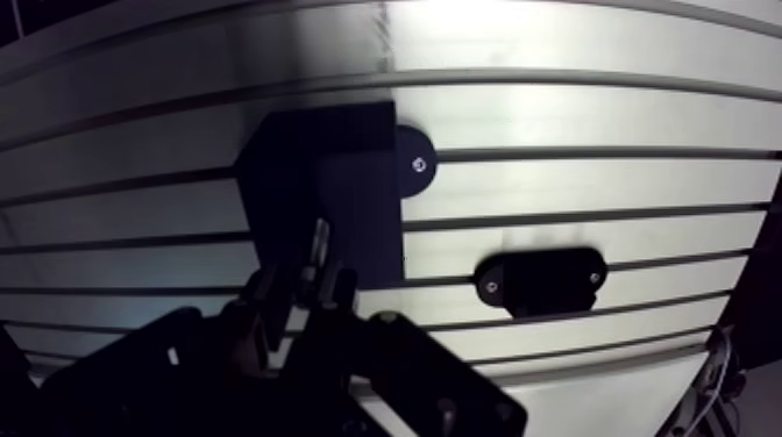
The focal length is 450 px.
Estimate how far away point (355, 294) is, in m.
0.16
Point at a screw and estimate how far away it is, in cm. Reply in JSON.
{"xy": [419, 163], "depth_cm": 25.8}
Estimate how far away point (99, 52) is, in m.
0.22
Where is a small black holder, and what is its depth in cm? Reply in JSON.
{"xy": [541, 283], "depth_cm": 30.0}
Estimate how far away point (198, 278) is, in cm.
32.1
